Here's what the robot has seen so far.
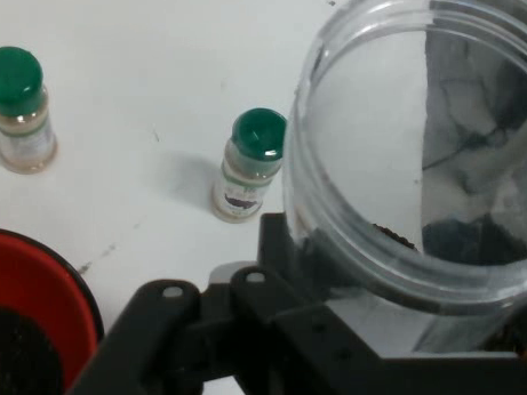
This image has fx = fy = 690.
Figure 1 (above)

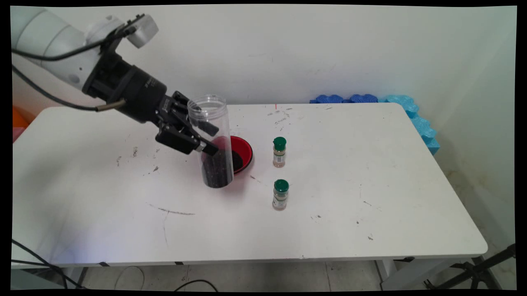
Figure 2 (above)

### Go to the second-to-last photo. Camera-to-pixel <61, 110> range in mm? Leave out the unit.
509

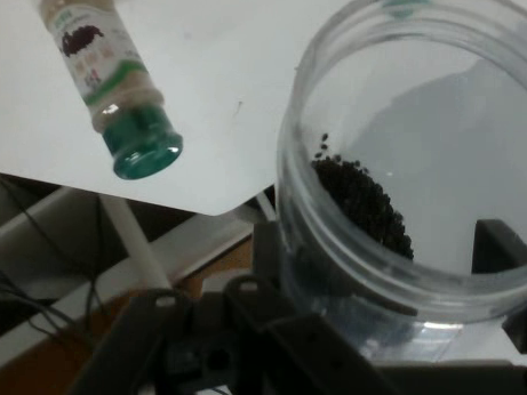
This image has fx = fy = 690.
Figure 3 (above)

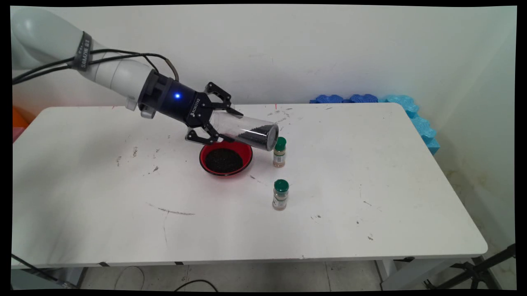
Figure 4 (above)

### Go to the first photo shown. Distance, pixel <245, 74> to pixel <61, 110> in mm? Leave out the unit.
143

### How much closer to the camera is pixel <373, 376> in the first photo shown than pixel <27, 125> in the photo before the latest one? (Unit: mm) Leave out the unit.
354

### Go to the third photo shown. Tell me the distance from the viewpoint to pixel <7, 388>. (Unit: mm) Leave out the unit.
1327

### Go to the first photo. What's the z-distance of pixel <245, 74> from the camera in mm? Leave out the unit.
549

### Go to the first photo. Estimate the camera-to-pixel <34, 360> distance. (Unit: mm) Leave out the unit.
422

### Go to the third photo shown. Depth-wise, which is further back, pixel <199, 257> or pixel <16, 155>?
pixel <199, 257>

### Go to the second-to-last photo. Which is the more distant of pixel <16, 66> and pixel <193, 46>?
pixel <193, 46>

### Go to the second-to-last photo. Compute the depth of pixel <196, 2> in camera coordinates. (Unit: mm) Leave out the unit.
425

